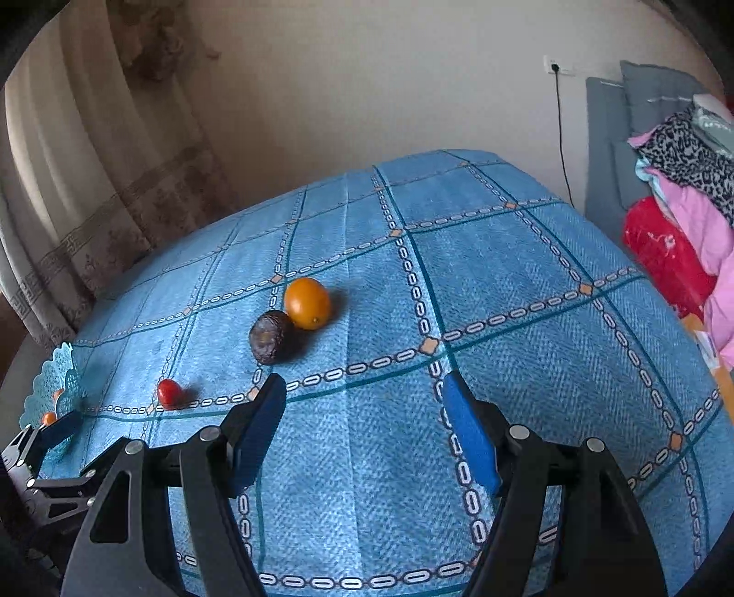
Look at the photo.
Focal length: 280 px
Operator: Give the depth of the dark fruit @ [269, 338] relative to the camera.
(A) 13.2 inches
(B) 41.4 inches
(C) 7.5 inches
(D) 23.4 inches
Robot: (C) 7.5 inches
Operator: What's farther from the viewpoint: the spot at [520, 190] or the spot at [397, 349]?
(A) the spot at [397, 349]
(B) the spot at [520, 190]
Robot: (B) the spot at [520, 190]
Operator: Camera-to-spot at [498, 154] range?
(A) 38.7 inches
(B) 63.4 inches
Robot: (A) 38.7 inches
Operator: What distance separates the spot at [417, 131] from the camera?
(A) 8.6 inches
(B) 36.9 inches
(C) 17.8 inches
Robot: (B) 36.9 inches
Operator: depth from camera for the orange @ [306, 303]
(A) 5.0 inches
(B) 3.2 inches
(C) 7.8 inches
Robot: (C) 7.8 inches
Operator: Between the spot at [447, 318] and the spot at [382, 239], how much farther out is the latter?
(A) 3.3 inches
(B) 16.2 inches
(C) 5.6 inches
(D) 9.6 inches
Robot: (A) 3.3 inches
